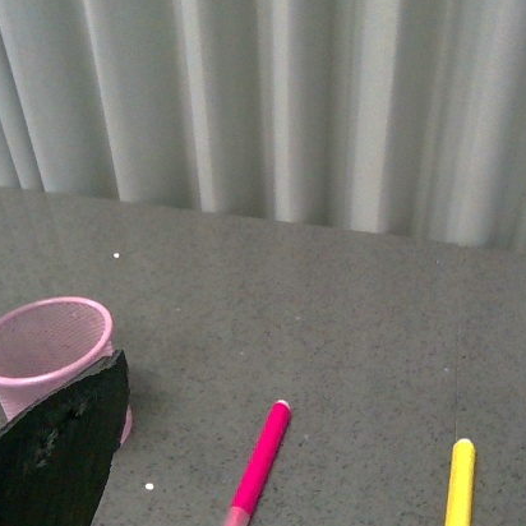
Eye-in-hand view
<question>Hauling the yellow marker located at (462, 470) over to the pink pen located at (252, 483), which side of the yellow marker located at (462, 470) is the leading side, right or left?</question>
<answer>left</answer>
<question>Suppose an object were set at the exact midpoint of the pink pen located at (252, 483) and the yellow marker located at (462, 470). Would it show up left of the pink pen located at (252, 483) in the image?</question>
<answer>no</answer>
